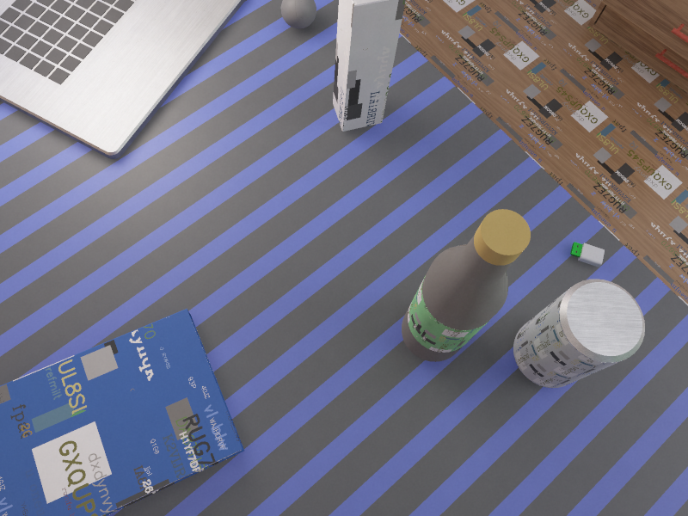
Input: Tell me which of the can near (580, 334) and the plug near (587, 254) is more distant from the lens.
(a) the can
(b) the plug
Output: (b) the plug
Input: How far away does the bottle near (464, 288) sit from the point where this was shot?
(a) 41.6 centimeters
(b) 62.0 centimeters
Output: (a) 41.6 centimeters
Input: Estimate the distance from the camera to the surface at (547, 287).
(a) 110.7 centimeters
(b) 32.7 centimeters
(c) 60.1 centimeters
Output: (c) 60.1 centimeters
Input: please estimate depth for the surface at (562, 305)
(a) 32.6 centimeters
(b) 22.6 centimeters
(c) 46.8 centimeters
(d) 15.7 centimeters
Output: (c) 46.8 centimeters
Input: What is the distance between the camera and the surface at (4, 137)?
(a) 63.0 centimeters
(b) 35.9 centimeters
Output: (a) 63.0 centimeters
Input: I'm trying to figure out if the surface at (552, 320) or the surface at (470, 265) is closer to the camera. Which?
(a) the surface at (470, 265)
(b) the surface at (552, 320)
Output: (a) the surface at (470, 265)
